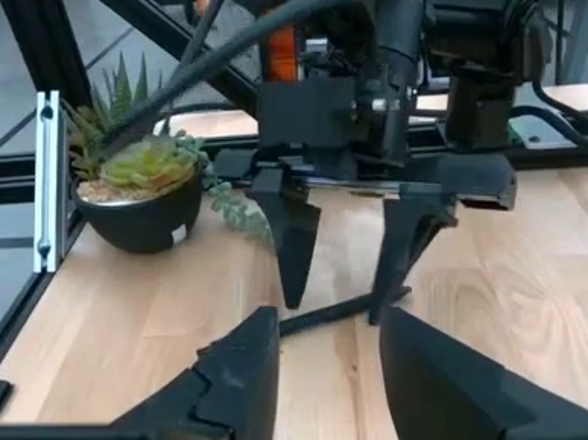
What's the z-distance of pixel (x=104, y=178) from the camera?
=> 359 millimeters
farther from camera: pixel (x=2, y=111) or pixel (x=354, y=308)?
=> pixel (x=2, y=111)
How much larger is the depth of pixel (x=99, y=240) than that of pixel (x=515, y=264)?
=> 70 millimeters
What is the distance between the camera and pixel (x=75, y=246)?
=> 408 millimeters
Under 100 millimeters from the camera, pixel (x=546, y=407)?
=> yes
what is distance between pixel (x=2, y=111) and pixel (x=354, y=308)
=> 3134 millimeters
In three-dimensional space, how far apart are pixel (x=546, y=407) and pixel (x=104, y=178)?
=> 348 millimeters
